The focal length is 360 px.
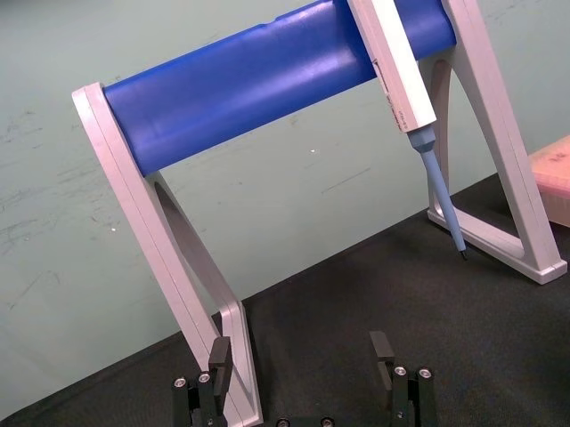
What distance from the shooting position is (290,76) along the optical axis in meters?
0.266

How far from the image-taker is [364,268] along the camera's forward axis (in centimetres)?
38.7

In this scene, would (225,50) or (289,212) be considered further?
(289,212)

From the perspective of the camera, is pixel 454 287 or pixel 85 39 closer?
pixel 454 287

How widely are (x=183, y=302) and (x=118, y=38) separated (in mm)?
503

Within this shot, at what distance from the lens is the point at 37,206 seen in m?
0.597

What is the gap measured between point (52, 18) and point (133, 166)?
0.465m

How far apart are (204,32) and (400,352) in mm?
564

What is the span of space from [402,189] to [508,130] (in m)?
0.460

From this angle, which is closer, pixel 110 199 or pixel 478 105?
pixel 478 105

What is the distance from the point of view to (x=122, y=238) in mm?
636

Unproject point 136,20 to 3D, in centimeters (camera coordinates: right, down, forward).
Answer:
(-24.3, -31.1, 56.3)

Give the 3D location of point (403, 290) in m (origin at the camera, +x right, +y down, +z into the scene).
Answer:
(0.108, 0.072, 0.332)

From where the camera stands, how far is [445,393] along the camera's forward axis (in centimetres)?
22.7

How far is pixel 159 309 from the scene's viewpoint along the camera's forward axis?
67.9 centimetres

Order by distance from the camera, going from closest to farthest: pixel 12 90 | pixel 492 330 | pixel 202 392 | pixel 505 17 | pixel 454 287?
pixel 202 392, pixel 492 330, pixel 454 287, pixel 12 90, pixel 505 17

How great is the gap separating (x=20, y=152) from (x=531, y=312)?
71.4cm

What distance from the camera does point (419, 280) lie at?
0.335 metres

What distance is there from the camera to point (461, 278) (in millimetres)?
315

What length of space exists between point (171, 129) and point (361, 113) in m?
0.480

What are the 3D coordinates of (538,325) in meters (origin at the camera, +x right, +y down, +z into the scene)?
(0.176, 0.078, 0.245)

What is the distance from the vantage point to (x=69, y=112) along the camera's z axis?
22.49 inches

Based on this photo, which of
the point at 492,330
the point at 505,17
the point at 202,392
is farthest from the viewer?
the point at 505,17
